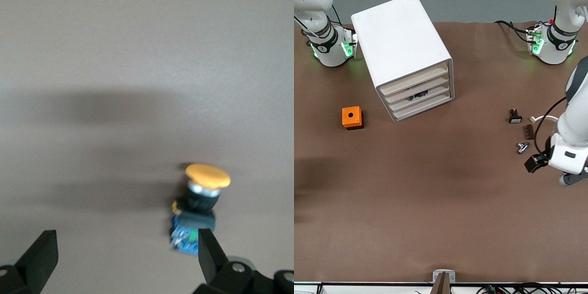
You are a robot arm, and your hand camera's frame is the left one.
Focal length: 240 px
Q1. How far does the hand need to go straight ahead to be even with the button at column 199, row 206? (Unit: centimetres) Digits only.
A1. 4.6

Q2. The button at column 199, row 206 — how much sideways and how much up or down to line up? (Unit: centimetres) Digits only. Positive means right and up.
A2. (6.0, 0.1)

